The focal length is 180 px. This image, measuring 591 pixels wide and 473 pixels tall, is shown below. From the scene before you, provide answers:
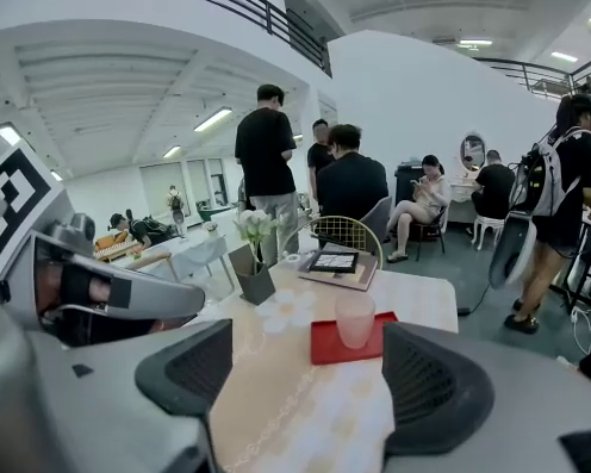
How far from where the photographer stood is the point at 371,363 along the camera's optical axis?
27.9 cm

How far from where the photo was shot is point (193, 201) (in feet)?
14.804

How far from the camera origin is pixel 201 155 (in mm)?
4234

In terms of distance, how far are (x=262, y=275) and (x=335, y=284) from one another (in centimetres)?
22.2

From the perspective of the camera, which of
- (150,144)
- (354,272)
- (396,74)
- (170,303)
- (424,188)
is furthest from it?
(150,144)

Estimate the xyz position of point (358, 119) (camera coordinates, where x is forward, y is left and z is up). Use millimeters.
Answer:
(2640, -1061, 2013)

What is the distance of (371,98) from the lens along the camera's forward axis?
238.3 centimetres

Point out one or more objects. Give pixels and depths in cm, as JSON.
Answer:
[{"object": "tray", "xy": [334, 344], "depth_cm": 33.3}, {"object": "cup", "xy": [354, 322], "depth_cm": 29.9}]

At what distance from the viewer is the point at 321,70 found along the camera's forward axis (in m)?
2.309

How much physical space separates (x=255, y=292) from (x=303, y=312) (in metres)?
0.146

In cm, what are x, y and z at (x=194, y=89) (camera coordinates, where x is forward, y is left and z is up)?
(192.7, 145.7, 204.8)

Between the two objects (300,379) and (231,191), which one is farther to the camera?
(231,191)

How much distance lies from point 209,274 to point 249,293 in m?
2.191

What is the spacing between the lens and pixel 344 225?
0.996 m

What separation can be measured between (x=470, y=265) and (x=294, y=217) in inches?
74.77

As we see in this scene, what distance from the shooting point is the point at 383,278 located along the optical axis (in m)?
0.515

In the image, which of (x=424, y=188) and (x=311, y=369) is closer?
(x=311, y=369)

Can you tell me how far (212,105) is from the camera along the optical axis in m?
2.498
